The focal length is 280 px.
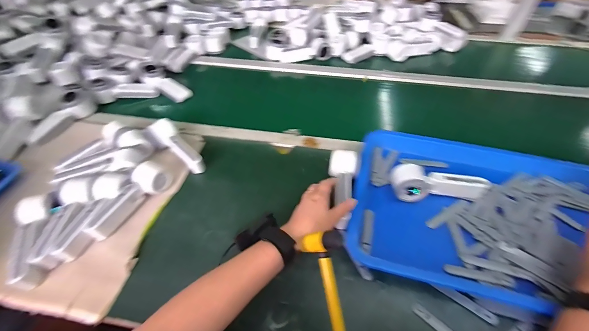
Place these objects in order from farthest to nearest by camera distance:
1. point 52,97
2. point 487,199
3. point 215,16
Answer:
point 215,16 > point 52,97 > point 487,199

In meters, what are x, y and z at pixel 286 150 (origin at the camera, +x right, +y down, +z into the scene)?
(-0.019, -0.035, 0.640)

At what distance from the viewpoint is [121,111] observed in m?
0.781

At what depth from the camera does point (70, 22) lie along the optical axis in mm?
831

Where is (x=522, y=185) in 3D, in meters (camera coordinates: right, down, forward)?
(0.457, 0.039, 0.559)

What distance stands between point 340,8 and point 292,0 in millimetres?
400

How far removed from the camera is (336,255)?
462mm

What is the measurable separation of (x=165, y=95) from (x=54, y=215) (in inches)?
16.95

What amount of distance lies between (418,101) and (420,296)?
1024mm

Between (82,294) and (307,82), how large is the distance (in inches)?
28.32

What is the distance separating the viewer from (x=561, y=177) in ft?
1.852

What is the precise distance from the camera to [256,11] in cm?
111.1

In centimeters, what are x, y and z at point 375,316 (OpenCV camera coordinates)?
(11.8, 22.1, 41.0)

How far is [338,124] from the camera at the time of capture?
93.8 centimetres

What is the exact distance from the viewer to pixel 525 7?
97.9 cm

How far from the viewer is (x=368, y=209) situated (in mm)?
517

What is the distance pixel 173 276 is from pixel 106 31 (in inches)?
30.47

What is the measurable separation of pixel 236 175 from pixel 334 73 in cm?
51.5

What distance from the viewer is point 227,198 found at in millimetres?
590

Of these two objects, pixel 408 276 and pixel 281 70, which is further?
pixel 281 70

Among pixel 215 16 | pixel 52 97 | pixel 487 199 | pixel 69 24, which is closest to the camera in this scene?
pixel 487 199

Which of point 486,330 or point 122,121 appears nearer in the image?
point 486,330

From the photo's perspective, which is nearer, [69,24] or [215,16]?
[69,24]
